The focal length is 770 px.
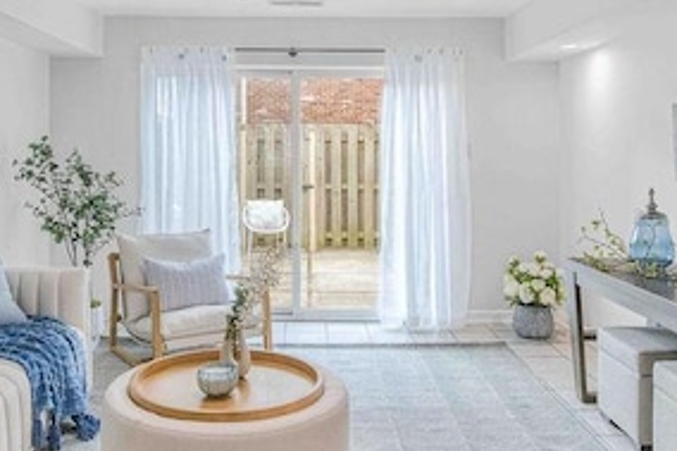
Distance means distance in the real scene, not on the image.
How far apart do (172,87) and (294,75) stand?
963 millimetres

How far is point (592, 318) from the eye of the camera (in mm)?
5682

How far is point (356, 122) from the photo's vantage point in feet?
20.3

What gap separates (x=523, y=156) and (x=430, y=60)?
41.8 inches

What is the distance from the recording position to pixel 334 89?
6.13m

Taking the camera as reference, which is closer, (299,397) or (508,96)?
(299,397)

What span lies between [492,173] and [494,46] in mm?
990

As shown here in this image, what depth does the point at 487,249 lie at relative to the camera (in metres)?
6.15

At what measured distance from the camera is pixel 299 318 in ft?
20.7

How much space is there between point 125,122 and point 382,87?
203 cm

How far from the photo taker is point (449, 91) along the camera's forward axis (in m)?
5.92

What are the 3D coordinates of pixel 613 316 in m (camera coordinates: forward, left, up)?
(5.28, -1.86, -0.60)

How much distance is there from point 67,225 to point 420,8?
296cm

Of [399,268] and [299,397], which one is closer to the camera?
[299,397]

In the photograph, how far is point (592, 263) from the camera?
4296 mm

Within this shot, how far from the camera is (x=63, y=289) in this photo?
4.05 metres

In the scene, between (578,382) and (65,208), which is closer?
(578,382)

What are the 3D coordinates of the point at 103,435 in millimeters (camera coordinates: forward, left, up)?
(2893, 876, -775)

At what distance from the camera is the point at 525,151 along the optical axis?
20.0ft

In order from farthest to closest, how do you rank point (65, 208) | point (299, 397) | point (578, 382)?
point (65, 208) → point (578, 382) → point (299, 397)

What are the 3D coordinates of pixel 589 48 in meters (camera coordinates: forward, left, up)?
(5.36, -1.76, 1.25)

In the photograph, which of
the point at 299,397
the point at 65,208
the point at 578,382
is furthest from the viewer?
the point at 65,208

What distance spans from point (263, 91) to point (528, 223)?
2354 mm
